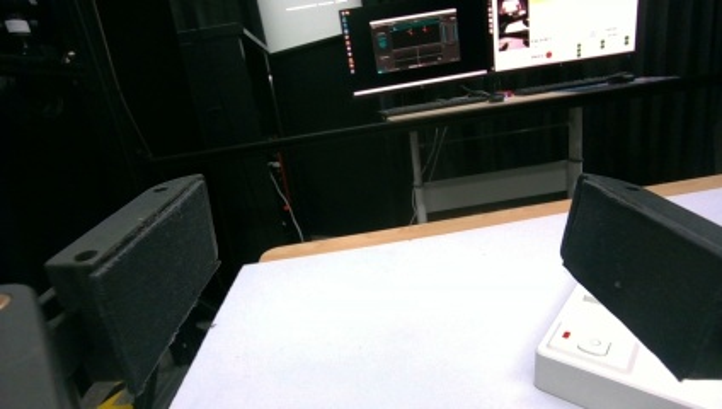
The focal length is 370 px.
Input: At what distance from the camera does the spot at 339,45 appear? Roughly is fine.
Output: It's about 198 centimetres away.
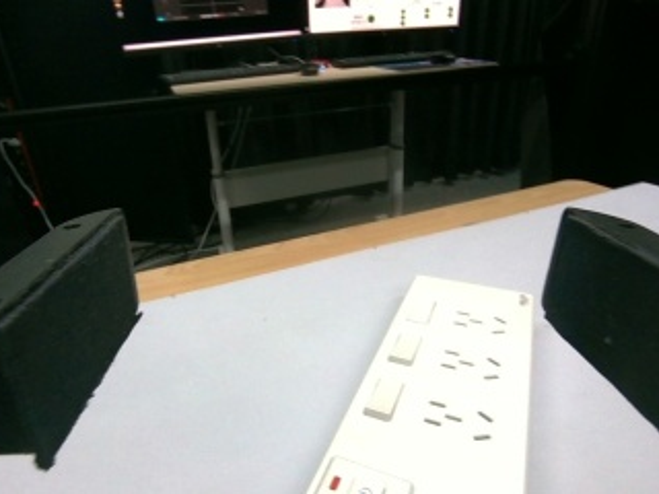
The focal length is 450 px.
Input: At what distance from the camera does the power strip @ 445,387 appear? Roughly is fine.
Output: It's about 25 centimetres away.
